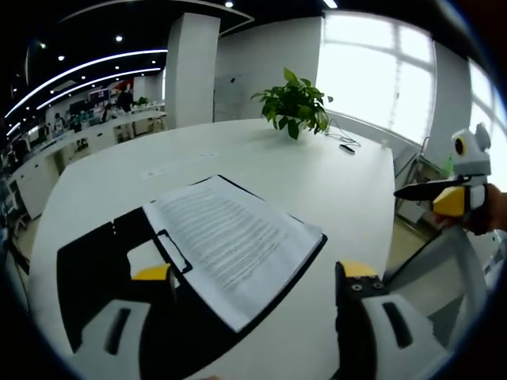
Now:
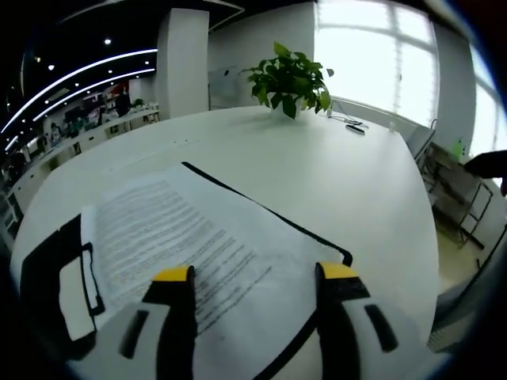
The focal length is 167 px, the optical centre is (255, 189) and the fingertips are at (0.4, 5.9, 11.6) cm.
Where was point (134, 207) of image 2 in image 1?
[195, 206]
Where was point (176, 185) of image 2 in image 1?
[220, 192]
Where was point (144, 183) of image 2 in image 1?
[194, 189]
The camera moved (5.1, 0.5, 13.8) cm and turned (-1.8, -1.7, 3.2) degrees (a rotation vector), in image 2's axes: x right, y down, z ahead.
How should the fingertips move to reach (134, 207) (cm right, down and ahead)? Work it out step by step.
In image 1: (195, 206)
Lens distortion: too large to triangulate
Estimated depth ≈ 17.9 cm
Right of the camera ≈ -16.1 cm
Down from the camera ≈ 2.3 cm
From the fingertips = (right, down, depth) - fingertips = (-16.1, 2.3, 17.9) - (0.4, 5.9, 11.6) = (-16.5, -3.6, 6.3) cm
If I closed now, would that point be between the fingertips? no
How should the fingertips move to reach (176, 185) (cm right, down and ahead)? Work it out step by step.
In image 1: (220, 192)
Lens distortion: too large to triangulate
Estimated depth ≈ 22.5 cm
Right of the camera ≈ -11.6 cm
Down from the camera ≈ -0.6 cm
From the fingertips = (right, down, depth) - fingertips = (-11.6, -0.6, 22.5) - (0.4, 5.9, 11.6) = (-12.0, -6.5, 10.9) cm
If I closed now, would that point be between the fingertips? no
